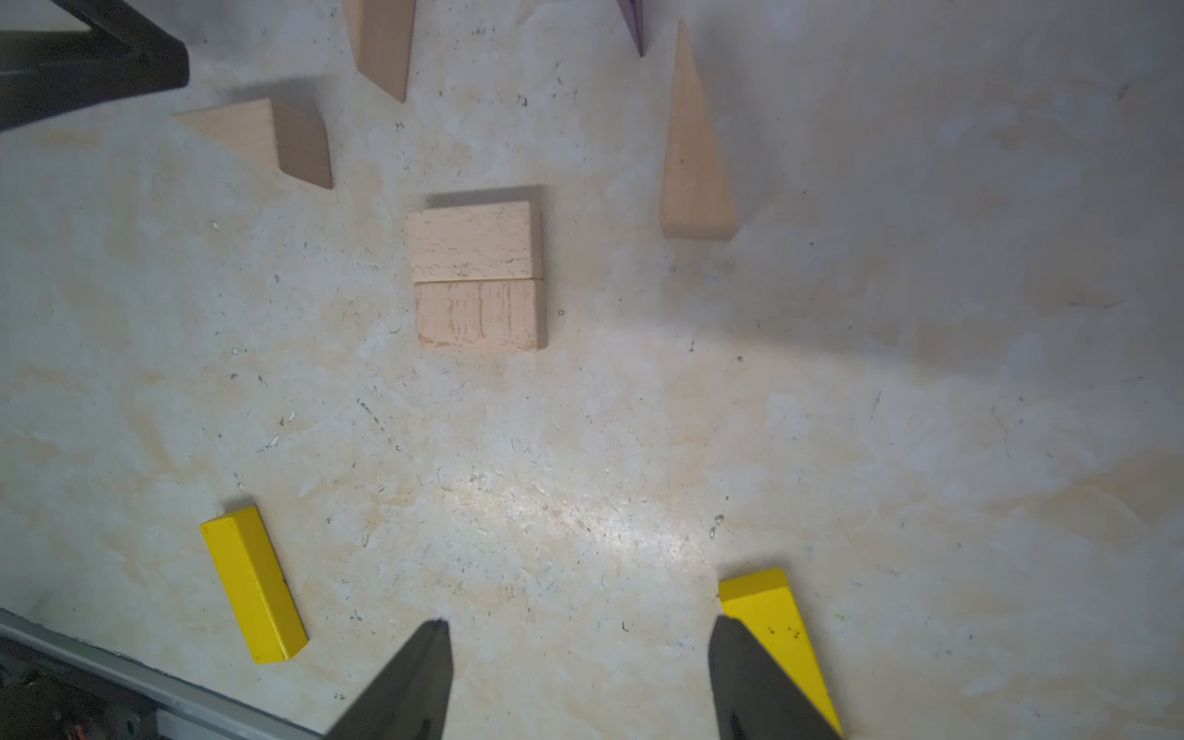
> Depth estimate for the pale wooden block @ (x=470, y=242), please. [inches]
approximately 7.0 in
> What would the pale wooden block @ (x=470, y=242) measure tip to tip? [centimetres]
approximately 6.2 cm
